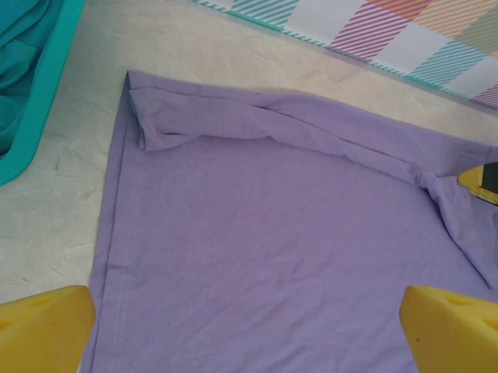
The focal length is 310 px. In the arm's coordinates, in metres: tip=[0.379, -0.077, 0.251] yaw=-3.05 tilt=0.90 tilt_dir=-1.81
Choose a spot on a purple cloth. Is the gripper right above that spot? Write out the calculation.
Purple cloth: at (253, 252)
Where the gripper would land: (156, 306)
Gap right in the image: about 0.099 m
Gap up in the image: about 0.056 m
Image right, in the arm's axes = (cos(yaw), sin(yaw)) = (cos(-3.05), sin(-3.05)) = (-0.996, -0.091)
Image up, in the arm's axes = (-sin(yaw), cos(yaw)) = (0.091, -0.996)
Move = gap right * image right + gap up * image up = 0.099 * (-0.996, -0.091) + 0.056 * (0.091, -0.996) = (-0.094, -0.065) m
New position = tip + move = (0.379, -0.077) + (-0.094, -0.065) = (0.285, -0.142) m
Distance to move = sqrt((-0.094)^2 + (-0.065)^2) = 0.114 m
Lined up (within 0.02 m)? 0.114 >= 0.02, so no
